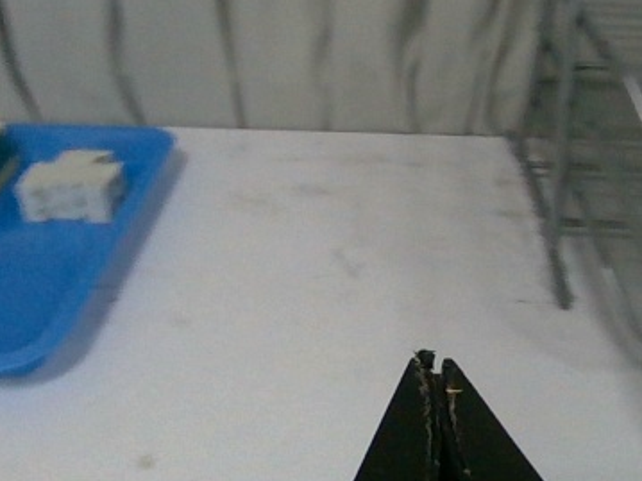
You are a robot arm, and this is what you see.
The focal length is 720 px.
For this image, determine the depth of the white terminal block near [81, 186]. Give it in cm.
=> 58.2 cm
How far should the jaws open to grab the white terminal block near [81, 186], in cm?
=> 8.6 cm
